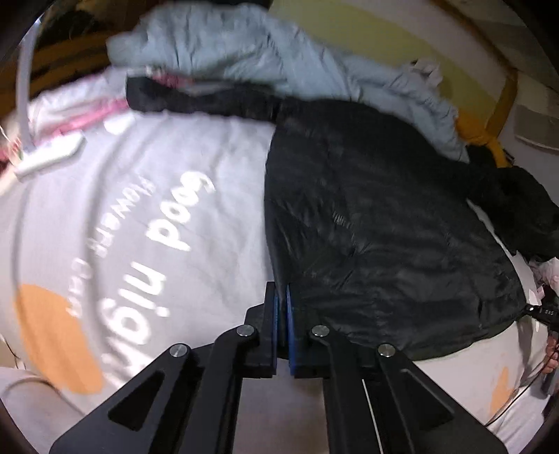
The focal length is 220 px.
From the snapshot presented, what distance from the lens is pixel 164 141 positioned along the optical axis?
0.249 metres

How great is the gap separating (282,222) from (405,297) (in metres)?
0.128

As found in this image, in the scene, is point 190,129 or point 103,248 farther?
point 190,129

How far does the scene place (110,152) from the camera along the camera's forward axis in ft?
0.665

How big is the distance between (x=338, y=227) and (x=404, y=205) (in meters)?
0.132

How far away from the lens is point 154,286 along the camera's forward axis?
12.7cm

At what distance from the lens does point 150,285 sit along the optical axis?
0.126m

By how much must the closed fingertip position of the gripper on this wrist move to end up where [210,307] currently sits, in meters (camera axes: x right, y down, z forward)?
(-0.044, 0.014, -0.001)

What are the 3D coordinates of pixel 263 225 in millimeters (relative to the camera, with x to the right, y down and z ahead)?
(-12, -7, 184)

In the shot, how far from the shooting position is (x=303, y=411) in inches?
3.72

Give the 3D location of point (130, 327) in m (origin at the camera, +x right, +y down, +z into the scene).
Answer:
(-0.095, 0.060, 0.104)

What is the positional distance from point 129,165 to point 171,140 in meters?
0.080

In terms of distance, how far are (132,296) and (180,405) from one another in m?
0.100

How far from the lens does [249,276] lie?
5.95 inches

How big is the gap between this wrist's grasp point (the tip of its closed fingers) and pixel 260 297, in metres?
0.019

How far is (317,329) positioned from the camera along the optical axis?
3.04 inches

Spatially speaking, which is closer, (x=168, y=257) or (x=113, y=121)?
(x=168, y=257)

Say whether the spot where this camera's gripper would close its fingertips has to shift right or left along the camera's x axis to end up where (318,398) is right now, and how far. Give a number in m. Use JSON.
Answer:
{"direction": "right", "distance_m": 0.025}

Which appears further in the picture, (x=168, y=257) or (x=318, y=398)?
(x=168, y=257)

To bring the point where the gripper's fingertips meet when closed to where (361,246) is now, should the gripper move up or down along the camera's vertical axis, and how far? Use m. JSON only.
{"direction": "up", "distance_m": 0.024}

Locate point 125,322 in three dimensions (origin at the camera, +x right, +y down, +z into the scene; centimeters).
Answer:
(-9.9, 5.8, 10.5)

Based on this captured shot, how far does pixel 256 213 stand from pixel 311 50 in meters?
0.652

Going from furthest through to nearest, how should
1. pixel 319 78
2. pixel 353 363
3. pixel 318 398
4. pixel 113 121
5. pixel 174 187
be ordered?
pixel 319 78 → pixel 113 121 → pixel 174 187 → pixel 318 398 → pixel 353 363

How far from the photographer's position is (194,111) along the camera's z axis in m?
0.330

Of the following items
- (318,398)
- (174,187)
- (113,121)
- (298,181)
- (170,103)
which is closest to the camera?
(318,398)

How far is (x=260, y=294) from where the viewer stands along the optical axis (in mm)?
144

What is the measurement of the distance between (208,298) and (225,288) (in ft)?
0.044
